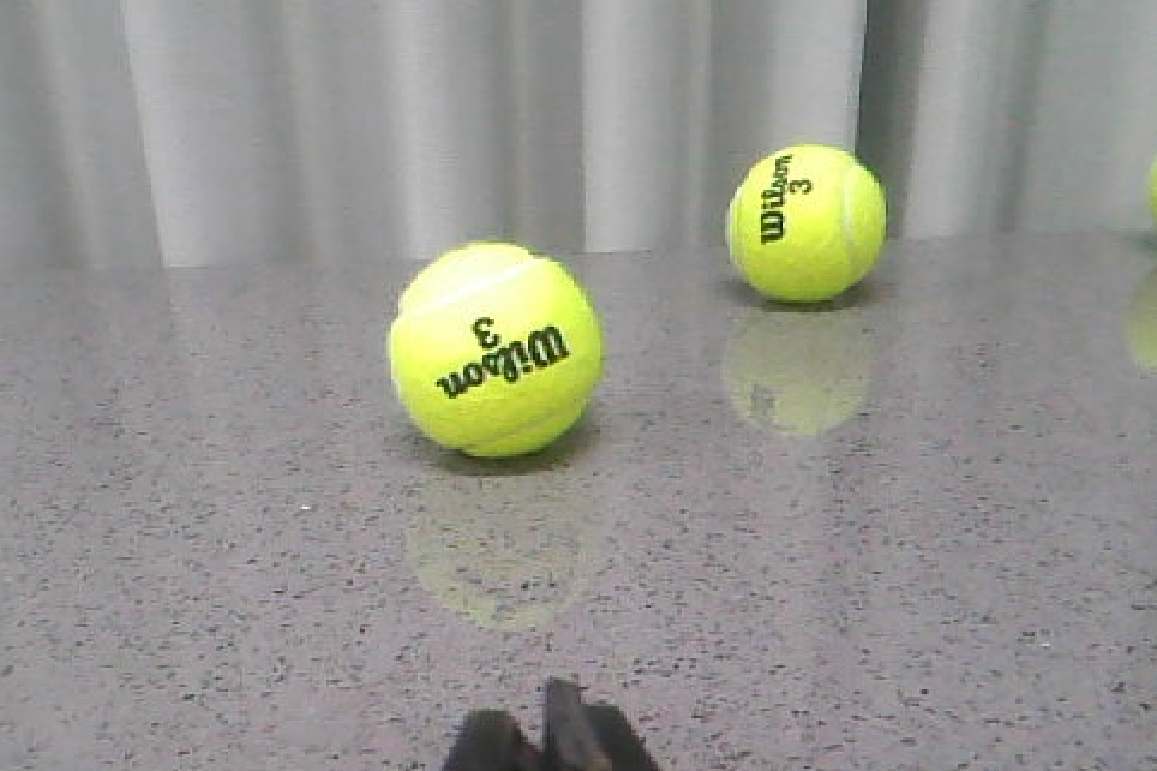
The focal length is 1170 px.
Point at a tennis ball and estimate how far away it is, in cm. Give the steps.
Pixel: (495, 349)
Edge pixels: (495, 243), (495, 455)
Size in pixels = 455 - 243 = 212 px
True size ≈ 6.7 cm
Distance = focal length × true size / size in pixels = 1170 × 6.7 / 212 = 37.0 cm
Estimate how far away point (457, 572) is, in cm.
31.9
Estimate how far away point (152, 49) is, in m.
0.61
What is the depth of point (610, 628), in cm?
29.0
